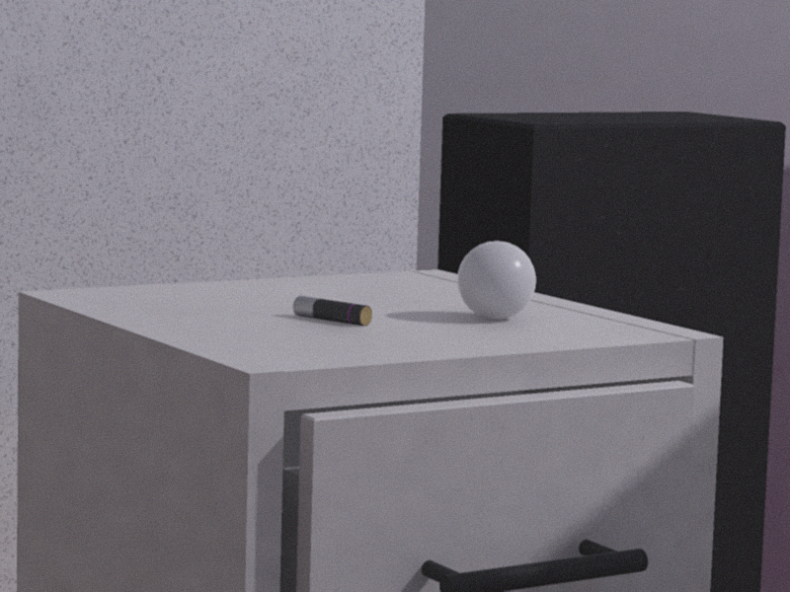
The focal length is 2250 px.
the ball located at (496, 280) depth from viewpoint (millimetres)	1126
larger camera distance the surface at (571, 276) or the battery located at (333, 311)	surface at (571, 276)
depth reading for the surface at (677, 378) (millimetres)	1114
distance between the battery located at (333, 311) and the surface at (70, 555) (millimetres)	186
which nearer the surface at (21, 303) vs the surface at (11, 426)	surface at (21, 303)
d(the surface at (571, 276), the ball located at (496, 280)) (millimetres)	1148
